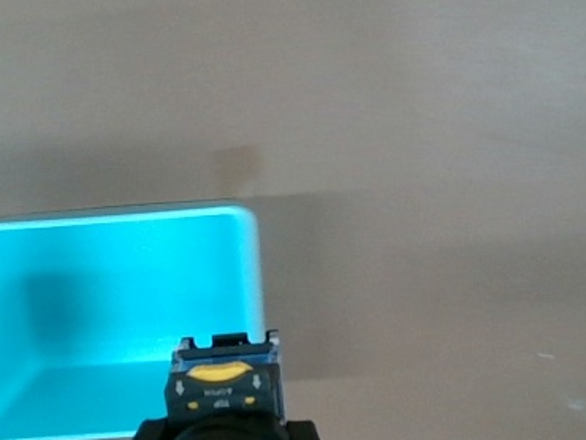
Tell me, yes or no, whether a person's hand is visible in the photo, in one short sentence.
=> No, there is no person's hand in the photo.
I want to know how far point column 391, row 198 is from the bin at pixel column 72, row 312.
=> 194 mm
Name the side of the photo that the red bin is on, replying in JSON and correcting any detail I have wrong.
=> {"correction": "The bin is blue, not red.", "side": "left"}
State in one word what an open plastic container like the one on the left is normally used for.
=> Storage
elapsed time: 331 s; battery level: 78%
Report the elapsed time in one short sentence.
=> The elapsed time is 331 s.
